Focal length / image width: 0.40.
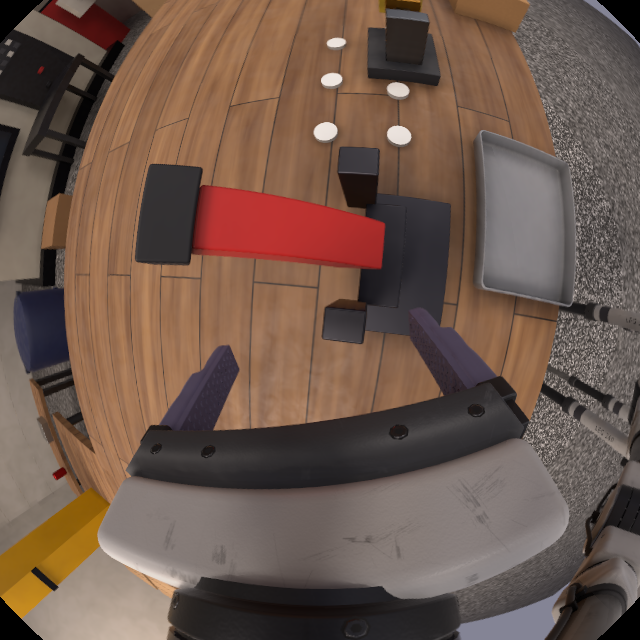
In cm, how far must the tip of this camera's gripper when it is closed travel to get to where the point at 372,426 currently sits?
9.6

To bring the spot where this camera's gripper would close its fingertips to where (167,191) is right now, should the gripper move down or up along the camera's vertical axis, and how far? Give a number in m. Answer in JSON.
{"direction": "up", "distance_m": 0.077}

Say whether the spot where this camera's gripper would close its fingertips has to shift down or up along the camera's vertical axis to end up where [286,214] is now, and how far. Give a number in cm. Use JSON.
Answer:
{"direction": "up", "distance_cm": 7.5}

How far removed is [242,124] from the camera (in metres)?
0.338

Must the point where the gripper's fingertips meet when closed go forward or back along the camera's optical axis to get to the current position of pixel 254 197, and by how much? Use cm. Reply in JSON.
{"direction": "back", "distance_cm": 2.4}

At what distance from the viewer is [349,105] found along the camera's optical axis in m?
0.303

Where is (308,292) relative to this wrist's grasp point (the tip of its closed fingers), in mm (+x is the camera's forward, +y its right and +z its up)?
(208, -16, 52)

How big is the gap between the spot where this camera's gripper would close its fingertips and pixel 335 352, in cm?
21.7

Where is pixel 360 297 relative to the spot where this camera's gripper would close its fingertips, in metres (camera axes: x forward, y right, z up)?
(0.087, 0.039, 0.035)

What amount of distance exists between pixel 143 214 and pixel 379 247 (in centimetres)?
15.3

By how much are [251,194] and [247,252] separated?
1.31 inches

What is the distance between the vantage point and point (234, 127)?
341 mm

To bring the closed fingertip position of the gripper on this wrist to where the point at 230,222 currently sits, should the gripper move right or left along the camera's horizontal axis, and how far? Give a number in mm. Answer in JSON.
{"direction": "left", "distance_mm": 48}

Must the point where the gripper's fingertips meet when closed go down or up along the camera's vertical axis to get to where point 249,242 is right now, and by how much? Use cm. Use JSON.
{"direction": "up", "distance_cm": 5.6}

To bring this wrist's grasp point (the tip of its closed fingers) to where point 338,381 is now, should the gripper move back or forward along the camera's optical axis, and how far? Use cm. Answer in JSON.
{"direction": "forward", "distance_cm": 21.9}

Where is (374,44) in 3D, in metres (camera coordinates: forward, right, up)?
(0.244, 0.093, 0.472)

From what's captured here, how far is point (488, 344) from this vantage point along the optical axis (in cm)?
32.0

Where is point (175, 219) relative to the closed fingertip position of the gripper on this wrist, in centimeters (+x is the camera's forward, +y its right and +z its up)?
(-4.7, -7.1, 6.3)

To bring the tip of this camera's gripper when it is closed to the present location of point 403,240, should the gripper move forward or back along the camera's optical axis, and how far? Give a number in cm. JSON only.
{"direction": "forward", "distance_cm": 7.1}

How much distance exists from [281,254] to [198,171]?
6.7 cm
